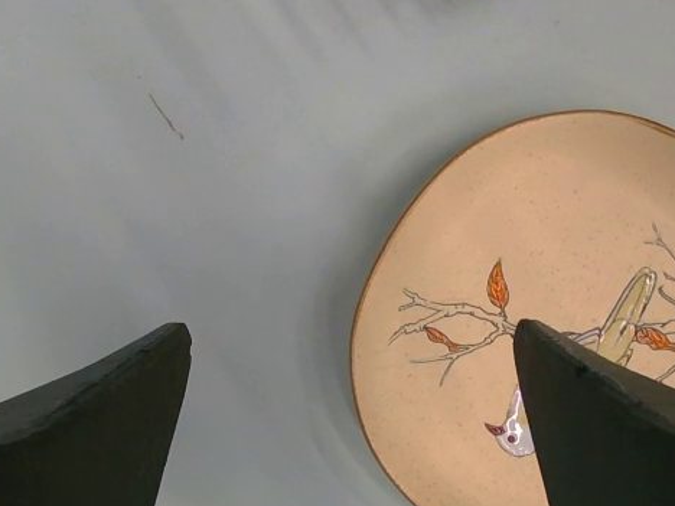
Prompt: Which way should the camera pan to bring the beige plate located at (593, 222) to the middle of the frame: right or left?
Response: right

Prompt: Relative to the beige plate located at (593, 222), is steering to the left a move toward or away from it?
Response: away from

